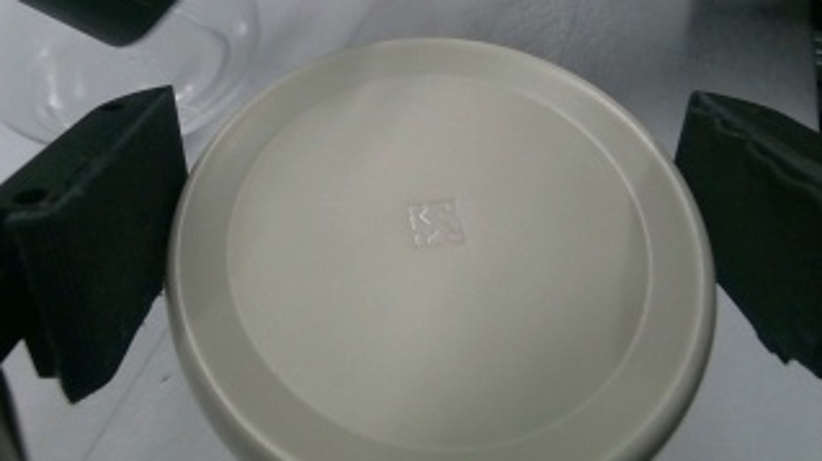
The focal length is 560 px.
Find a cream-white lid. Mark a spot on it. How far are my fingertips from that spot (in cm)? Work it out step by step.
Where the fingertips would meet: at (419, 146), depth ≈ 10.8 cm
Cream-white lid: at (441, 258), depth ≈ 7.4 cm
Ahead = object depth − fingertip depth = 7.4 − 10.8 = -3.4 cm
Right of the fingertips ≈ 0.2 cm
Down from the fingertips ≈ 1.6 cm
Distance = √(ahead² + right² + down²) = √((-3.4)² + 0.2² + 1.6²) = 3.8 cm
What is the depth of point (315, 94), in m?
0.086
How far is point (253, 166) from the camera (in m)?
0.081
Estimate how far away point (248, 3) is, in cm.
27.1
